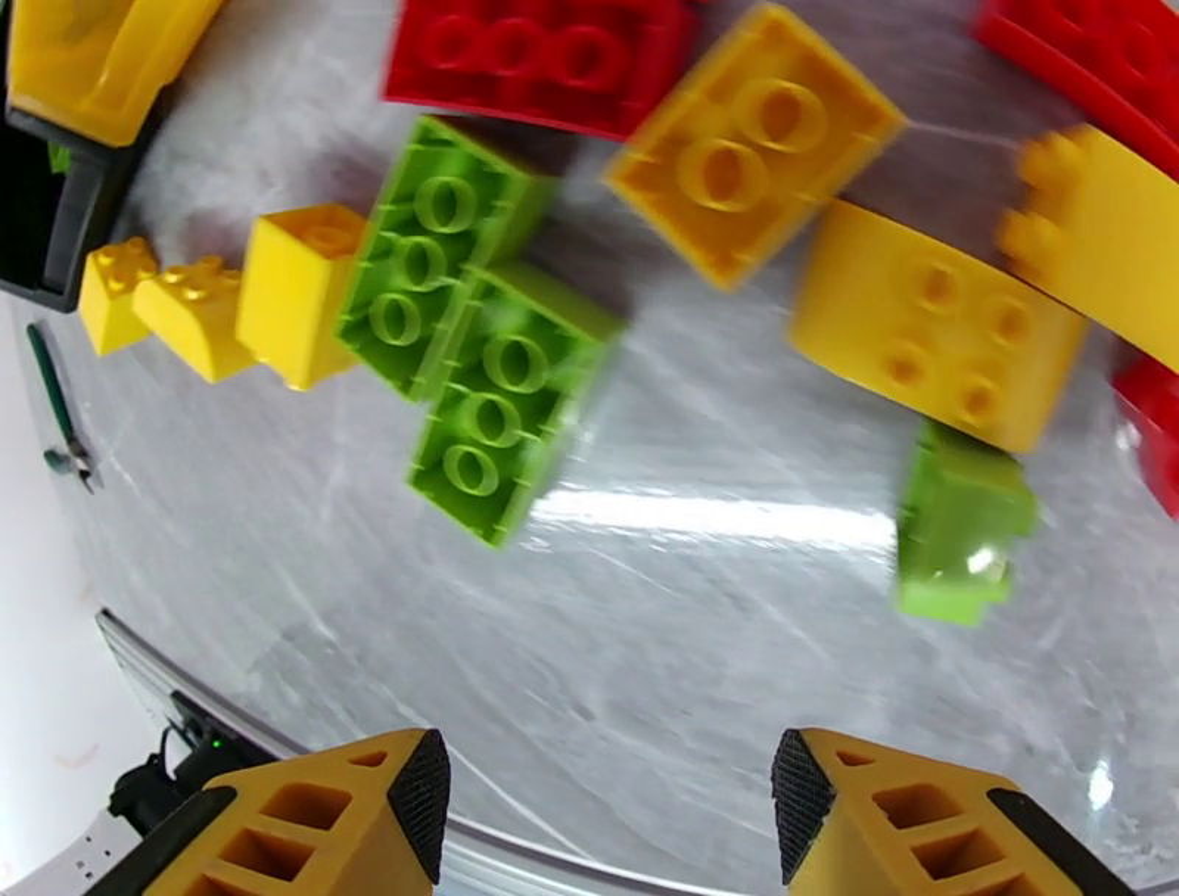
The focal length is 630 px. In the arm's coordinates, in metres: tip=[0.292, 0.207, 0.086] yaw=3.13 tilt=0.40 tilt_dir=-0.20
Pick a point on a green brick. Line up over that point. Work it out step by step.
Green brick: at (456, 207)
Going straight down, the gripper lands at: (731, 534)
Offset right in the picture ≈ -0.063 m
Offset up in the picture ≈ 0.080 m
Picture right, in the arm's axes = (cos(yaw), sin(yaw)) = (cos(3.13), sin(3.13)) = (-1.000, 0.012)
Picture up, in the arm's axes = (-sin(yaw), cos(yaw)) = (-0.012, -1.000)
Move = offset right · picture right + offset up · picture up = -0.063 · (-1.000, 0.012) + 0.080 · (-0.012, -1.000) = (0.062, -0.081) m
Goal = tip + move = (0.292, 0.207) + (0.062, -0.081) = (0.354, 0.126) m
Distance to move = √(0.062² + (-0.081)²) = 0.102 m
Lined up before the move (within 0.02 m)? 0.102 ≥ 0.02, so no
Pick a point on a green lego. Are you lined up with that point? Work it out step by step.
Green lego: at (967, 506)
Going straight down, the gripper lands at: (731, 534)
Offset right in the picture ≈ 0.051 m
Offset up in the picture ≈ 0.032 m
Picture right, in the arm's axes = (cos(yaw), sin(yaw)) = (cos(3.13), sin(3.13)) = (-1.000, 0.012)
Picture up, in the arm's axes = (-sin(yaw), cos(yaw)) = (-0.012, -1.000)
Move = offset right · picture right + offset up · picture up = 0.051 · (-1.000, 0.012) + 0.032 · (-0.012, -1.000) = (-0.051, -0.031) m
Goal = tip + move = (0.292, 0.207) + (-0.051, -0.031) = (0.241, 0.176) m
Distance to move = √((-0.051)² + (-0.031)²) = 0.060 m
Lined up (within 0.02 m)? 0.060 ≥ 0.02, so no
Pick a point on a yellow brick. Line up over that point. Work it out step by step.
Yellow brick: at (898, 313)
Going straight down, the gripper lands at: (731, 534)
Offset right in the picture ≈ 0.032 m
Offset up in the picture ≈ 0.062 m
Picture right, in the arm's axes = (cos(yaw), sin(yaw)) = (cos(3.13), sin(3.13)) = (-1.000, 0.012)
Picture up, in the arm's axes = (-sin(yaw), cos(yaw)) = (-0.012, -1.000)
Move = offset right · picture right + offset up · picture up = 0.032 · (-1.000, 0.012) + 0.062 · (-0.012, -1.000) = (-0.033, -0.062) m
Goal = tip + move = (0.292, 0.207) + (-0.033, -0.062) = (0.259, 0.145) m
Distance to move = √((-0.033)² + (-0.062)²) = 0.070 m
Lined up before the move (within 0.02 m)? 0.070 ≥ 0.02, so no
